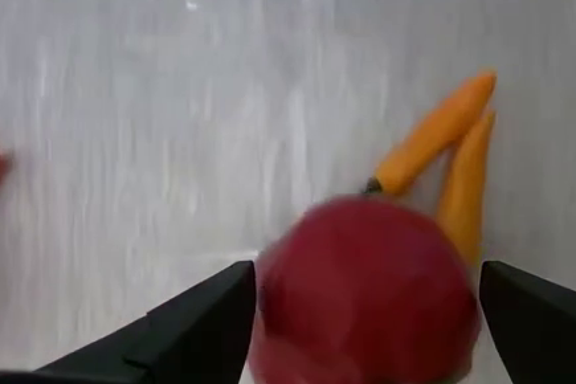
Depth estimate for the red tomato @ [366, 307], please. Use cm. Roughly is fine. 10 cm
